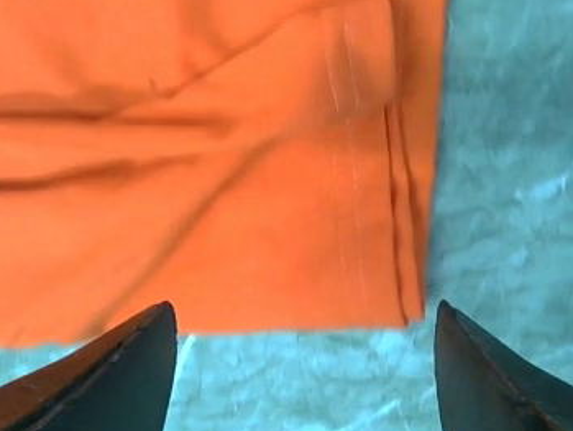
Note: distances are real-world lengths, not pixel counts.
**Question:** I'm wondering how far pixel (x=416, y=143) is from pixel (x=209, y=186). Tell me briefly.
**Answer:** roughly 69 mm

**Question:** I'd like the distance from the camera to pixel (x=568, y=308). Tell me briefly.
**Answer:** It's 222 mm away.

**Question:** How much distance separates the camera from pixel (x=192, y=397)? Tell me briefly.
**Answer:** Around 257 mm.

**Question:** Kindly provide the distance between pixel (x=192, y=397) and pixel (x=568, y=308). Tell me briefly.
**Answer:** Just about 147 mm.

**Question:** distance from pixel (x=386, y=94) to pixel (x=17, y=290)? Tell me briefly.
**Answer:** Around 151 mm.

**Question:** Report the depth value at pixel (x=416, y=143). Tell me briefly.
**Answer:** It's 201 mm away.

